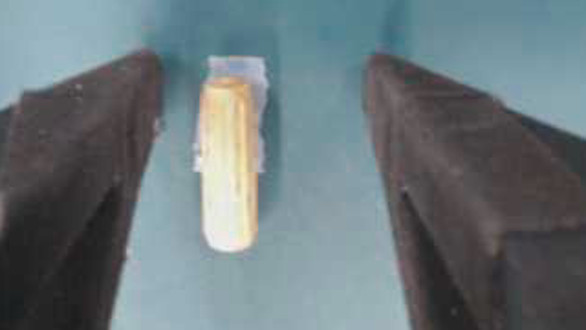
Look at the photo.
the rod major axis length: 26mm
